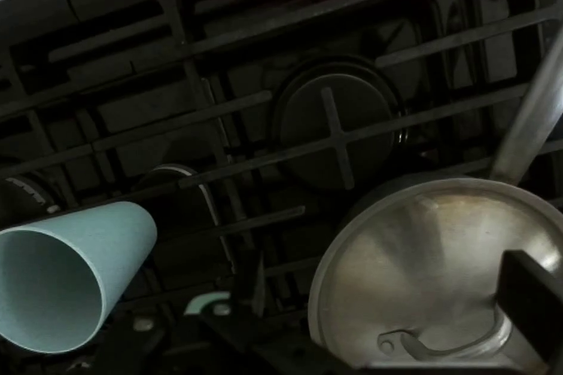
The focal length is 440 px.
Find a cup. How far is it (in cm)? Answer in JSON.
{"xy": [55, 267], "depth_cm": 34.6}
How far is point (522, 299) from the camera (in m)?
0.144
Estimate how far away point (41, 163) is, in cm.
39.1
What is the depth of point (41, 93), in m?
0.379
